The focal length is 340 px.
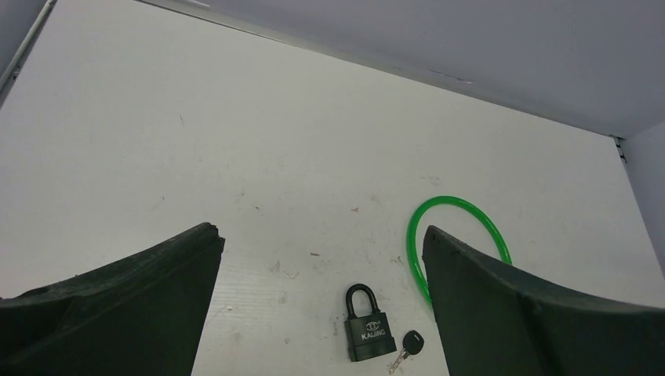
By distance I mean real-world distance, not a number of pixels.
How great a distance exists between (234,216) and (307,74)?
27.3 cm

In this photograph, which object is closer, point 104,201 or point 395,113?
point 104,201

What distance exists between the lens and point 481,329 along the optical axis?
8.8cm

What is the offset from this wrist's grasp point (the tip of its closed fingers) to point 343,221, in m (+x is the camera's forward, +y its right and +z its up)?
(0.333, 0.024, -0.024)

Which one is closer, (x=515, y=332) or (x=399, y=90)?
(x=515, y=332)

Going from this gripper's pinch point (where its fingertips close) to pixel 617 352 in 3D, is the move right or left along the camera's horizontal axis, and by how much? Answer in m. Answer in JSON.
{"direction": "right", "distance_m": 0.048}

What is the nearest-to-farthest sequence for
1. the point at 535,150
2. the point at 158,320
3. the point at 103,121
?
the point at 158,320, the point at 103,121, the point at 535,150

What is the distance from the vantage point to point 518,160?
65.0 cm

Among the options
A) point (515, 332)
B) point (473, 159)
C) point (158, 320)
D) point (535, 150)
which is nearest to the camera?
point (515, 332)

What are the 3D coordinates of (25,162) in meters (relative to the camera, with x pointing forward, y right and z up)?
(0.383, -0.349, 0.034)

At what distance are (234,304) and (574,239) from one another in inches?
23.81

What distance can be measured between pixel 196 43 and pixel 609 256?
32.16 inches

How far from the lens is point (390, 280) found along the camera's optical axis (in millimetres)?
471

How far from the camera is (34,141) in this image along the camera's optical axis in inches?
15.53

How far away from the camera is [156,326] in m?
0.096

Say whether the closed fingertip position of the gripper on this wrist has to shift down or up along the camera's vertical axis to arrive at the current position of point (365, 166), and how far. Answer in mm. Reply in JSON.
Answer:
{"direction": "up", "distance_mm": 57}

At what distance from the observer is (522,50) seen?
0.601 metres

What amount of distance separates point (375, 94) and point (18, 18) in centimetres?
52.0

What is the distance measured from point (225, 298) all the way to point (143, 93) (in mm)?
298

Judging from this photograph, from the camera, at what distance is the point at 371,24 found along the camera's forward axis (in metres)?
0.571

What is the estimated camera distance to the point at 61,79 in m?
0.432

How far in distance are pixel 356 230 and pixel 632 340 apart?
1.438 ft

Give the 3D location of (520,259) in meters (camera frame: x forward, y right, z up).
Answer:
(0.562, 0.316, -0.113)

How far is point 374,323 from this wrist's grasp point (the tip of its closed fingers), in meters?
0.308

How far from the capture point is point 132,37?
1.597 feet

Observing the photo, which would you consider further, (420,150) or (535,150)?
(535,150)

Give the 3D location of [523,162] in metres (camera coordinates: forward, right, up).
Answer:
(0.651, 0.373, 0.057)
